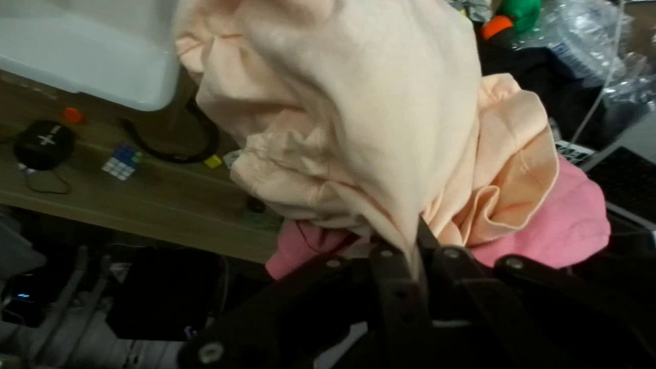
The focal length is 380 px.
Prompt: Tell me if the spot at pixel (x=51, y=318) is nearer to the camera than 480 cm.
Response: yes

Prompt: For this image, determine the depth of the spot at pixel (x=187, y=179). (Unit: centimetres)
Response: 97.0 cm

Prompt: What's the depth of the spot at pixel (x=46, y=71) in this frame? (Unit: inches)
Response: 15.1 in

